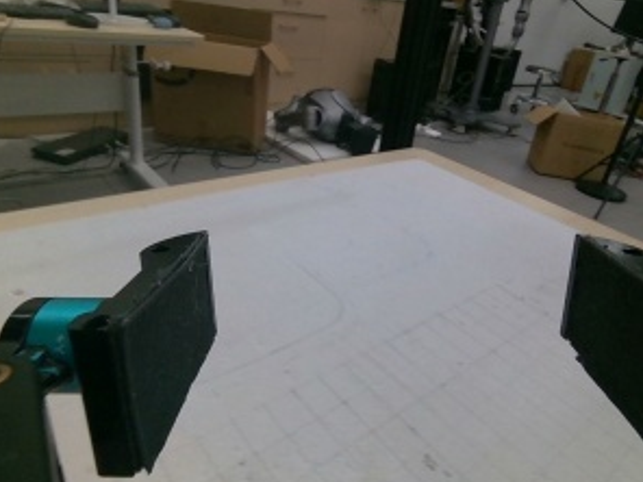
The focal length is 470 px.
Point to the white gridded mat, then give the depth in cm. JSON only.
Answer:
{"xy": [405, 270], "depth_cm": 40.6}

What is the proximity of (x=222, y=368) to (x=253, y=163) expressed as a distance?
2100mm

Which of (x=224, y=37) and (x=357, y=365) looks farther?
(x=224, y=37)

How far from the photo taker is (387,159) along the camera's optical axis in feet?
2.39

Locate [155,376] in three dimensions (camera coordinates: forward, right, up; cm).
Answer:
(7.6, -2.6, -2.2)

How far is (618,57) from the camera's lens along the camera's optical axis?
124.53 inches

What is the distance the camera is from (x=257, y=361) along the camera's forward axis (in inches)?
11.55

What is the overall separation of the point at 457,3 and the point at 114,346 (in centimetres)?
386.7

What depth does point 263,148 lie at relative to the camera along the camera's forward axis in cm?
251.9

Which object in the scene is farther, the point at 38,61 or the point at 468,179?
the point at 38,61

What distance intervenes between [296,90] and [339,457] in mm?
2906

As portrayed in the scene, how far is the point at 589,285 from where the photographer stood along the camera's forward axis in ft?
0.30

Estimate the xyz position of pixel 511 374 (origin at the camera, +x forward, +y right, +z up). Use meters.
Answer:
(0.307, 0.126, -0.089)

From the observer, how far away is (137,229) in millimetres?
416

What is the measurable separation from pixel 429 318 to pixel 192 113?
2220mm

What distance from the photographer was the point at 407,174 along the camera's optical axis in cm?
62.0

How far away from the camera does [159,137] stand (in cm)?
241.0
